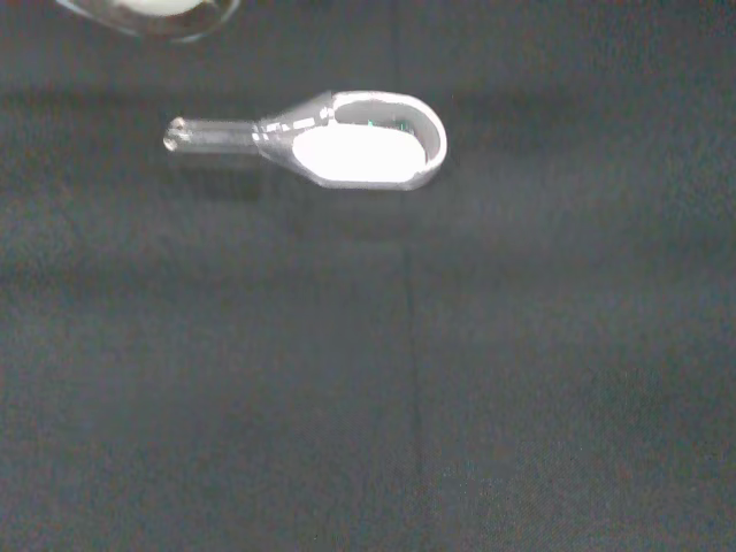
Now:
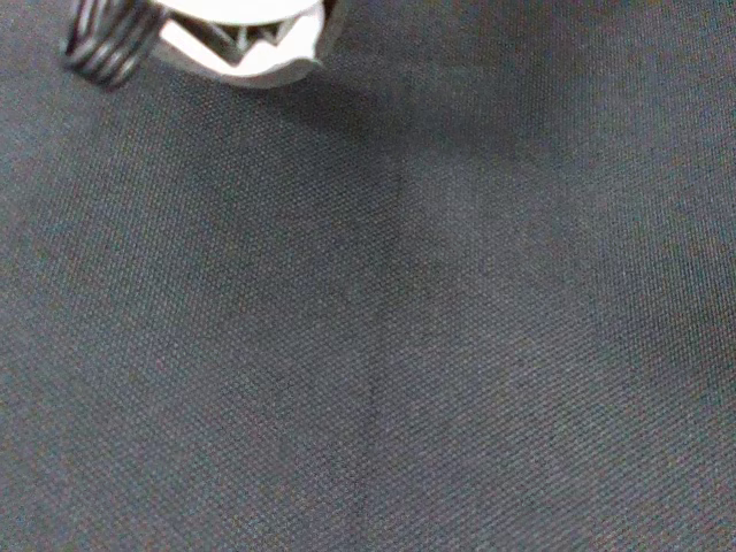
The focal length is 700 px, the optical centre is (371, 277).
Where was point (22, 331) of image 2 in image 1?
[264, 408]
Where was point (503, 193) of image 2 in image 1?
[462, 304]
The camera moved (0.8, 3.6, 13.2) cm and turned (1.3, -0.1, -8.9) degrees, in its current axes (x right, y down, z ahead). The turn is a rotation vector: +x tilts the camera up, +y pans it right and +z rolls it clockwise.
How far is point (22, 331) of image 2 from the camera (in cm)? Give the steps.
Same point in image 1: (264, 408)
Lens distortion: small
With the camera's turn undone = (264, 408) rotated by (-1.3, 0.1, 8.9) degrees = (245, 406)
Shift in x = 245 - 22 = 223 px
Pixels from centre = 245 - 371 = -126 px
Depth = (focal length · move right - pixels from centre · move ahead) / shift = (700 · 0.8 - (-126) · 13.2) / 223 = (560 - (-1663.2)) / 223 = 2223.2 / 223 = 10.0 cm
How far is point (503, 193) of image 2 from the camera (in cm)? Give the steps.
Same point in image 1: (462, 304)
Lens distortion: small
With the camera's turn undone = (462, 304) rotated by (-1.3, 0.1, 8.9) degrees = (457, 334)
Shift in y = 334 - 193 = 141 px
Pixels from centre = 334 - 277 = 57 px
Depth = (focal length · move down - pixels from centre · move ahead) / shift = (700 · 3.6 - 57 · 13.2) / 141 = (2520 - 752.4) / 141 = 1767.6 / 141 = 12.5 cm
